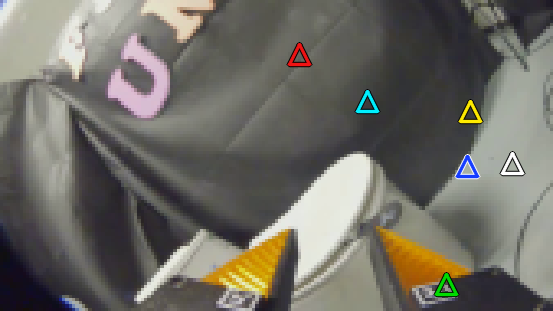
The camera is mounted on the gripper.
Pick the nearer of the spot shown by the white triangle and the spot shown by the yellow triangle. The spot shown by the white triangle is the nearer one.
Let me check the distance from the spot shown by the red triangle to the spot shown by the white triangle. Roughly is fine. 625 millimeters
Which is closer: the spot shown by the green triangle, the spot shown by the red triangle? Should be the spot shown by the green triangle.
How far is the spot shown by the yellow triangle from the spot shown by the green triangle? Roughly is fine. approx 746 millimeters
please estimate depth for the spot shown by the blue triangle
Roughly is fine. Approximately 468 millimeters.
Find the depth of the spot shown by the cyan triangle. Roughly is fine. Looks like 580 millimeters.
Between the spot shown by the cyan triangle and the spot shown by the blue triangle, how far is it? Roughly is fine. Straight line: 346 millimeters.
